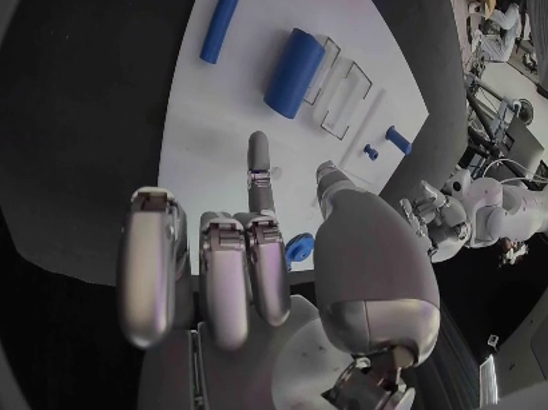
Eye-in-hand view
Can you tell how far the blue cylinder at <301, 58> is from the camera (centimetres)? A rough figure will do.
13 cm.
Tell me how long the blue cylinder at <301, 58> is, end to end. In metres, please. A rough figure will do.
0.06 m.
